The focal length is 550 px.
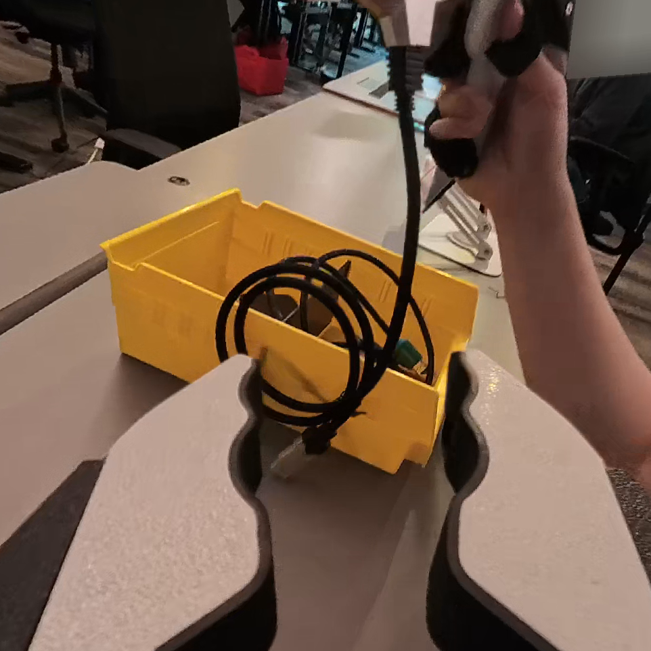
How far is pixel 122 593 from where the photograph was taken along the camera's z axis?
0.222 ft

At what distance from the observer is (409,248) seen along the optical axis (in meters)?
0.33

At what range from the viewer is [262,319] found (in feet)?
1.37

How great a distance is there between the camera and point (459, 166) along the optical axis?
0.39 m

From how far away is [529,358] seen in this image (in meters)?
0.46

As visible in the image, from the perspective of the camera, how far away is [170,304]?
17.52 inches

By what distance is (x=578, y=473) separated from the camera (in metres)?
0.09

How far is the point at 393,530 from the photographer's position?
1.286 ft
